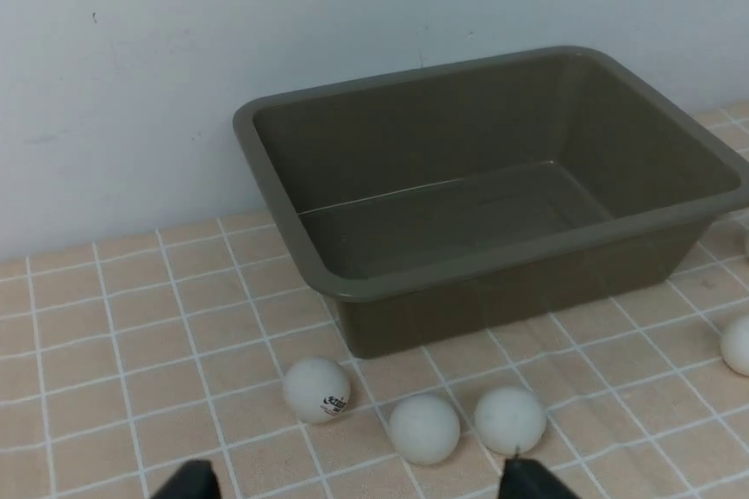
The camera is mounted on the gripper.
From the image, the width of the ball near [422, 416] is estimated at 4.0 cm.
